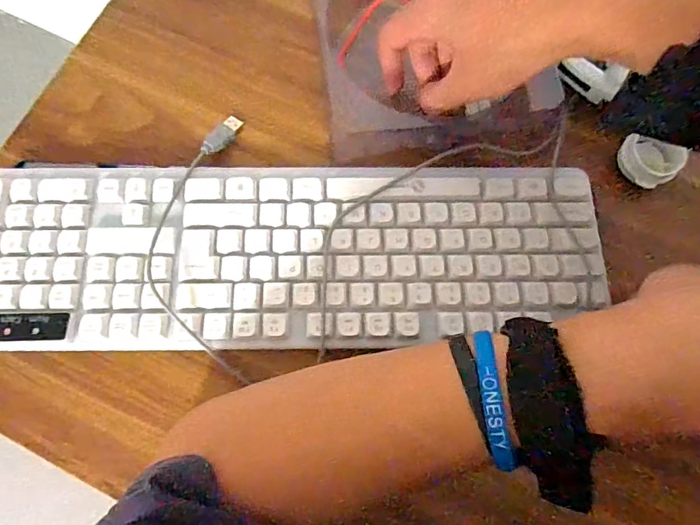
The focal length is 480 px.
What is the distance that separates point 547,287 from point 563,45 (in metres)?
0.14

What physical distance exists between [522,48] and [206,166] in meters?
0.22

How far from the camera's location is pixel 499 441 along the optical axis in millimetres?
195

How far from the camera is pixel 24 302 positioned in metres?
0.30

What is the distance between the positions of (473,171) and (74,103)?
311 millimetres

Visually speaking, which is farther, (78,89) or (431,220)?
(78,89)

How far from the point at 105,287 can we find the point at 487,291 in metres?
0.25

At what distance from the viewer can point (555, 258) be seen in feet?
1.05

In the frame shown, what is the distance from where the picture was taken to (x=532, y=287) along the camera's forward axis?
315 millimetres

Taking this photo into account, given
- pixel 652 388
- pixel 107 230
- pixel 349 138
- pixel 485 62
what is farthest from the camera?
pixel 349 138

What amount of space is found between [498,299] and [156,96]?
301mm

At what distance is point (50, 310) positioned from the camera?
29.7 cm

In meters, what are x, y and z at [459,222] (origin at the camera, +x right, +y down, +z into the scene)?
(0.074, -0.027, 0.326)

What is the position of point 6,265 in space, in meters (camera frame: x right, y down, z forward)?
(-0.224, 0.002, 0.303)

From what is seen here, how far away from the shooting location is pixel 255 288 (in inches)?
12.19

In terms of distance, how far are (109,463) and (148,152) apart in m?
0.22

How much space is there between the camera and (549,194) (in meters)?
0.33

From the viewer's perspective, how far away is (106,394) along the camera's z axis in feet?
1.03

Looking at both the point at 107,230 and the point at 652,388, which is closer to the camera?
the point at 652,388

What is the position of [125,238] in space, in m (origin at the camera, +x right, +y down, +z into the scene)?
(-0.151, -0.016, 0.313)

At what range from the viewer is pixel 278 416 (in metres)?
0.28

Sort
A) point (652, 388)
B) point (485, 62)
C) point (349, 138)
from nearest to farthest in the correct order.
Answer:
point (652, 388) → point (485, 62) → point (349, 138)
